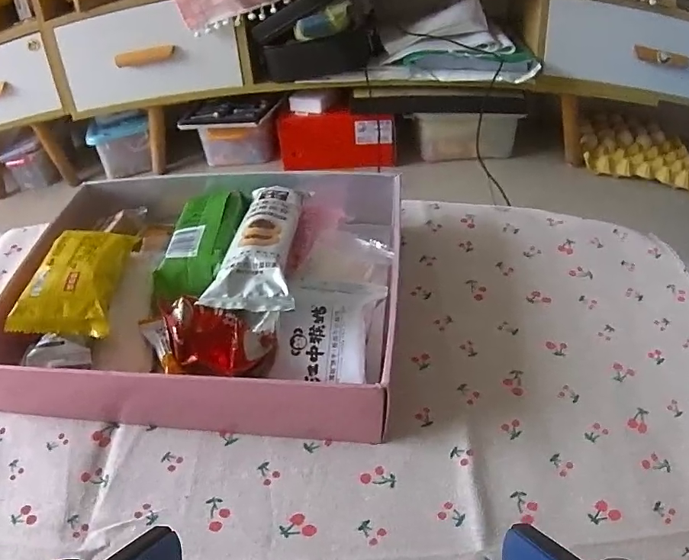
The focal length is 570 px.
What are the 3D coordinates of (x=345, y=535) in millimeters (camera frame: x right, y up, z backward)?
(0, -116, -243)

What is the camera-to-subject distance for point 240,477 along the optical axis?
269 millimetres

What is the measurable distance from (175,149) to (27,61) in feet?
1.299

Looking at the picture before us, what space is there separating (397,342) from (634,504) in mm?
164

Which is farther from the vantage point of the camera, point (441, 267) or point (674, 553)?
point (441, 267)

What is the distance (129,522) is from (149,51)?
955mm

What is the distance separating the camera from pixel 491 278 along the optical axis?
37.7 cm

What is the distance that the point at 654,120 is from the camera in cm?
122.4

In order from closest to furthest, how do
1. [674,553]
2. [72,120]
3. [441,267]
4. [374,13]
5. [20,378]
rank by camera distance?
[674,553] → [20,378] → [441,267] → [374,13] → [72,120]

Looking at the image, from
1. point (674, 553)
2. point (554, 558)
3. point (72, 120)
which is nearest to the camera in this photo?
point (554, 558)

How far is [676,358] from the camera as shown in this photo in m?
0.315

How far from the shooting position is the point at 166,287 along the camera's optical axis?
33.6 cm

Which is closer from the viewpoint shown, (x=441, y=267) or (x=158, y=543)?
(x=158, y=543)

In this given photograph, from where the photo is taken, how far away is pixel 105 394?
0.279 m

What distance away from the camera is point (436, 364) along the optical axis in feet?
1.057

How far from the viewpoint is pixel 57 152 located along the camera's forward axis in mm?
1161

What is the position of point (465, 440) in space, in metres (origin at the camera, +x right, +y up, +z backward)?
(0.063, -0.081, -0.281)

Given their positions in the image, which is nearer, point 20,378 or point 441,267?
point 20,378

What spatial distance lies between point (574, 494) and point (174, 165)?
113.6 cm

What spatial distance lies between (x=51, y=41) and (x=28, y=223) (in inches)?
16.01

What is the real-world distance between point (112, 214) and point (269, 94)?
29.31 inches

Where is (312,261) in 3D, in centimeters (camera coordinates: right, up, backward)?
(-1.9, 1.1, -33.6)

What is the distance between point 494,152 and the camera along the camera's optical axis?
1.133 metres
